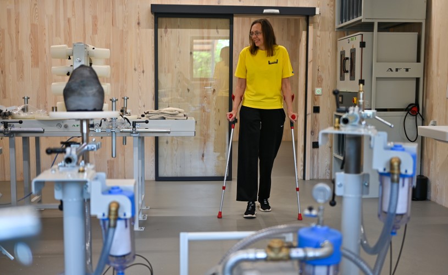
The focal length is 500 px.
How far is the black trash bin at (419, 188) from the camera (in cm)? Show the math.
Opposite edges: (421, 174), (419, 200)
Real size ≈ 26.7 cm
Size in pixels = √((421 − 419)² + (200 − 174)²) = 26 px
Depth = focal length × real size / size in pixels = 500 × 26.7 / 26 = 513.5 cm
